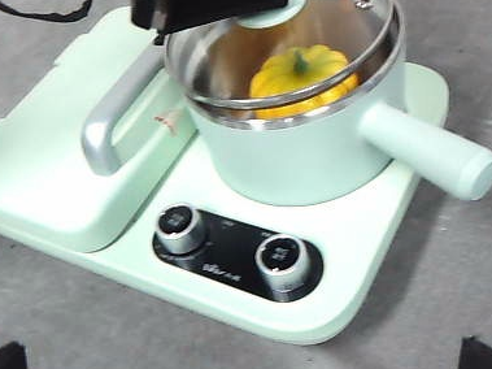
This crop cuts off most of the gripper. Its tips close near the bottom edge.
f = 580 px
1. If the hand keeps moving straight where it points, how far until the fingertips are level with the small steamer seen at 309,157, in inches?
Close to 10.4 inches.
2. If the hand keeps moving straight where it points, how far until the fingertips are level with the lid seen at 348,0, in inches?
Close to 12.7 inches.
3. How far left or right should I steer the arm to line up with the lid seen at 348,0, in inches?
Should be 2.9 inches right.
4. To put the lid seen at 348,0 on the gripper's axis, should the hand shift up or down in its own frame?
The gripper should go up.
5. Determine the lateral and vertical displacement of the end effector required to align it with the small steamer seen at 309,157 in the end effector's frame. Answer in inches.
Shift 1.7 inches right and 1.1 inches down.
